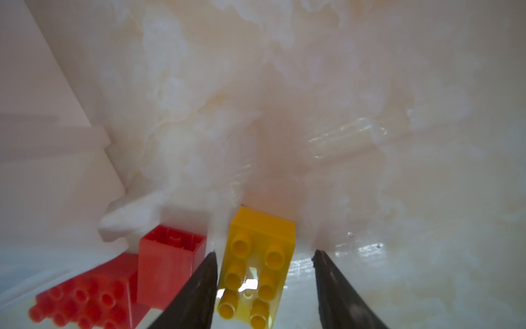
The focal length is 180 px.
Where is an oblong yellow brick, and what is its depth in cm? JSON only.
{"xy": [258, 267], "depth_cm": 8.7}
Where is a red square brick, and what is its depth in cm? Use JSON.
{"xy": [167, 270], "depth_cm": 9.8}
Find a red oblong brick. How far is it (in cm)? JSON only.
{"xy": [85, 299], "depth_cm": 10.1}
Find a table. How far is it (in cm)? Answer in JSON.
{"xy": [284, 114], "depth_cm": 9.4}
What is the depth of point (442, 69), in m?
0.09
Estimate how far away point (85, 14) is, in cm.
9.9
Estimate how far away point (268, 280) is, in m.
0.08
